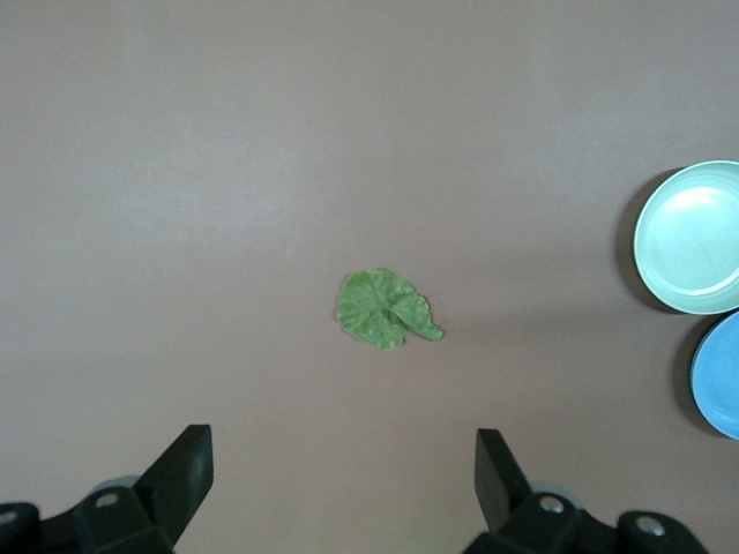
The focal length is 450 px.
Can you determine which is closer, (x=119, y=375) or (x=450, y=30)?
(x=450, y=30)

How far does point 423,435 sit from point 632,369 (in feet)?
0.990

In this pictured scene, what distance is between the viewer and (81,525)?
9.8cm

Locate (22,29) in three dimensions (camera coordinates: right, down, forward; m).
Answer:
(-0.445, -0.320, 0.566)

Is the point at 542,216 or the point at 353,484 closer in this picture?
the point at 542,216

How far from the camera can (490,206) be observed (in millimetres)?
587

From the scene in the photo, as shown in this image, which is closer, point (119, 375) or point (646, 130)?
point (646, 130)

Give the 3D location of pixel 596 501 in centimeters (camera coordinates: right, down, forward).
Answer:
(31.8, 31.3, 63.2)

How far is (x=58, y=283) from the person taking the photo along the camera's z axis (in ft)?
1.994

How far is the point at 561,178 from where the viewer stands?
0.581m

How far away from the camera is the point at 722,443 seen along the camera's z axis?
0.622 metres

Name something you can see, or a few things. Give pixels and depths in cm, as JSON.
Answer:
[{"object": "mint plate", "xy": [692, 236], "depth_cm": 57.7}]

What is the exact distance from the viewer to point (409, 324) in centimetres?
60.0

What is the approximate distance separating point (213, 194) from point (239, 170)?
4.8 cm

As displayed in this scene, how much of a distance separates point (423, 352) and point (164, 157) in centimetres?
43.1

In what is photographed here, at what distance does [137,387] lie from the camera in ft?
2.052

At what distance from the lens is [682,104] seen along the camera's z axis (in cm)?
56.7

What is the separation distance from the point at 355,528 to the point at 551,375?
356 mm
